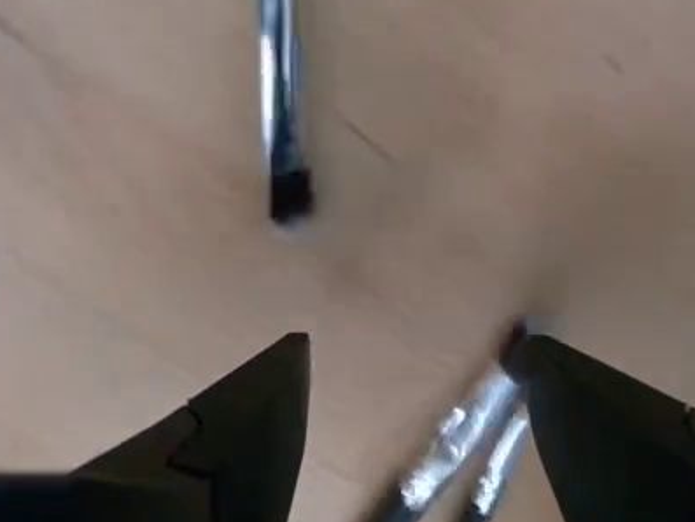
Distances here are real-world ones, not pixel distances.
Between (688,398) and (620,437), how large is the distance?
62mm

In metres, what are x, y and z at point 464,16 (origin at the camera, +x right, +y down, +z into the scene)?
(0.020, -0.041, 0.095)

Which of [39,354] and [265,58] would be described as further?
[39,354]

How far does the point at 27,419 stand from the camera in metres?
0.140

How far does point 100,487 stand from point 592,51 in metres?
0.096

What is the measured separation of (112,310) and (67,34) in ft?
0.183

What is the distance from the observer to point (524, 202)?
10.6 centimetres

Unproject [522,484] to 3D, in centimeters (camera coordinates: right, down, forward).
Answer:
(4.2, 5.3, 13.3)

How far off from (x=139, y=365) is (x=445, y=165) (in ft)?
0.266

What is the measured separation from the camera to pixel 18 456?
0.475 ft

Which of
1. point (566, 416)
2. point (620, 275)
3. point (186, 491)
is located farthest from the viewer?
point (620, 275)

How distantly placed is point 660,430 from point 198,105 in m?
0.090

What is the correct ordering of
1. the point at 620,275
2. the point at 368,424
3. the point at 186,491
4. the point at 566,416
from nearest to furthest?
the point at 186,491
the point at 566,416
the point at 620,275
the point at 368,424

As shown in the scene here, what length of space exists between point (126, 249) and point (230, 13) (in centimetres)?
5.2

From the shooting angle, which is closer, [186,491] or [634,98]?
[186,491]

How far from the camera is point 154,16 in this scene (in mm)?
100

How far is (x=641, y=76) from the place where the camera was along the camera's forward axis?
9.6cm

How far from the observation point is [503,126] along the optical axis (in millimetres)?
101

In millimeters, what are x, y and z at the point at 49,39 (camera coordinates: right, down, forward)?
(-53, -40, 104)

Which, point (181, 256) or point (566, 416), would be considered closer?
point (566, 416)

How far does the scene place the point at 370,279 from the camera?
11.6 centimetres

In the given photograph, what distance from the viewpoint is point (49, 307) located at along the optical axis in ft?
0.414

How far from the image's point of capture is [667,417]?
0.228 ft
